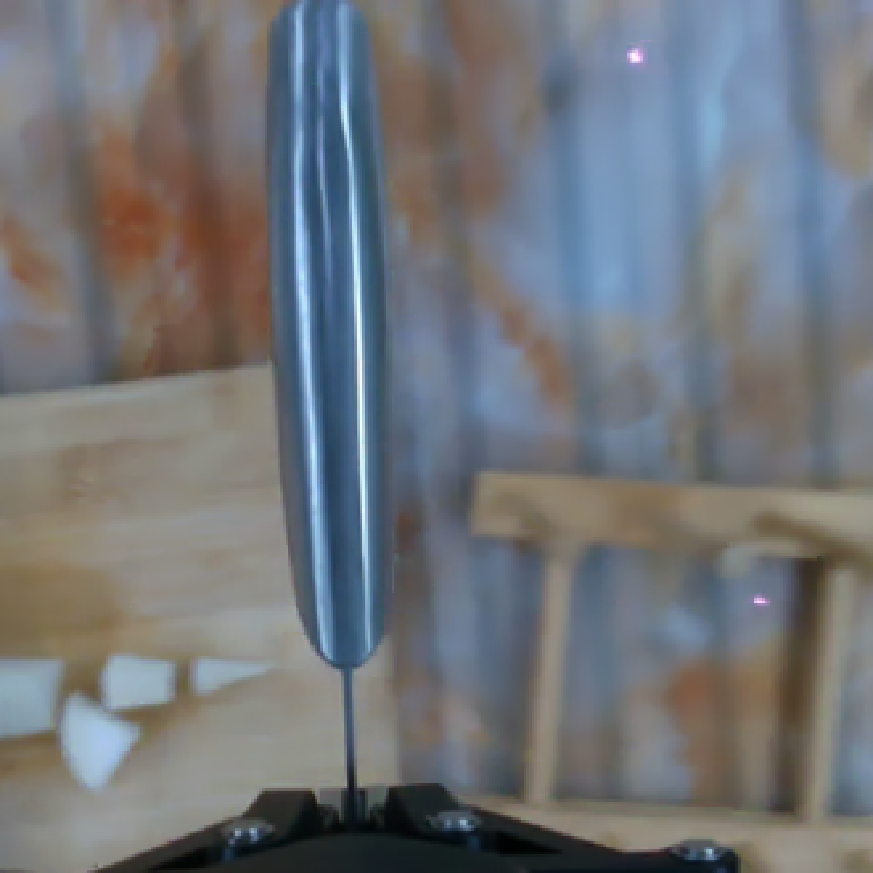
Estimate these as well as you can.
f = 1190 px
- nearer the camera, the cutting board or the grey handle at pixel (x=326, y=115): the grey handle
- the white radish at pixel (x=96, y=736) est. width: 2.2 cm
